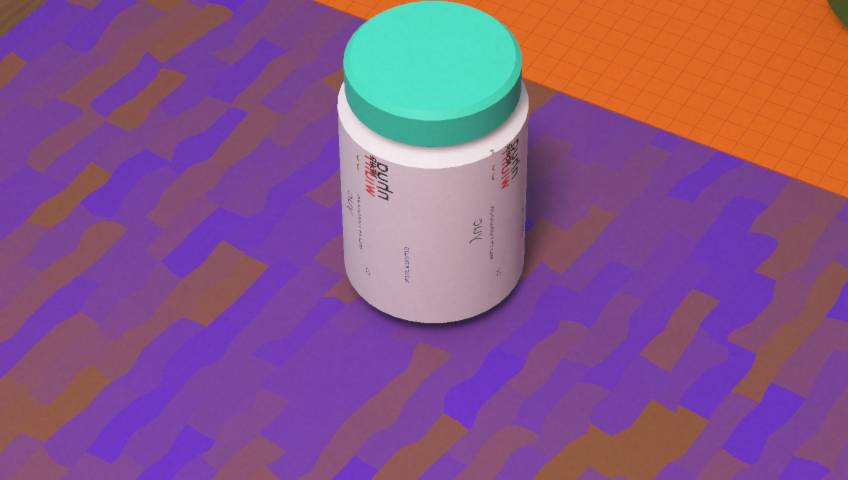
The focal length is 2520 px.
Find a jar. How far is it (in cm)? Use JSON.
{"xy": [433, 161], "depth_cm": 77.9}
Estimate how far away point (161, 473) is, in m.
0.794
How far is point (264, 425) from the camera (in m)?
0.808
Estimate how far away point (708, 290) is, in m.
0.848
